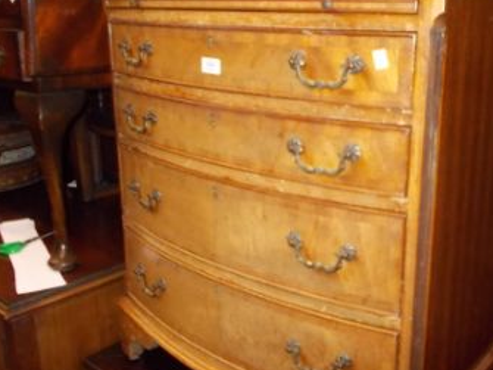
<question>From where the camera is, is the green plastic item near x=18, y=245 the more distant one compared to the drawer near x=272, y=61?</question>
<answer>Yes</answer>
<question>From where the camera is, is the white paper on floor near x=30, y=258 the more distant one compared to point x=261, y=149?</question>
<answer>Yes</answer>
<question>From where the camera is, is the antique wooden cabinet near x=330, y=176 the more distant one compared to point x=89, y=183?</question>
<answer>No</answer>
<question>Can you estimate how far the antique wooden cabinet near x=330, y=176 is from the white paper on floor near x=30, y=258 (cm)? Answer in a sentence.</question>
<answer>The direct distance between the white paper on floor near x=30, y=258 and the antique wooden cabinet near x=330, y=176 works out to 96.2 centimeters.</answer>
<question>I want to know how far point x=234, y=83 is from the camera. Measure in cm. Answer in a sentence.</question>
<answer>Measured from the camera, point x=234, y=83 is 157.1 centimeters away.</answer>
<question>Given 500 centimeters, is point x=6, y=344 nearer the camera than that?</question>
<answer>Yes</answer>
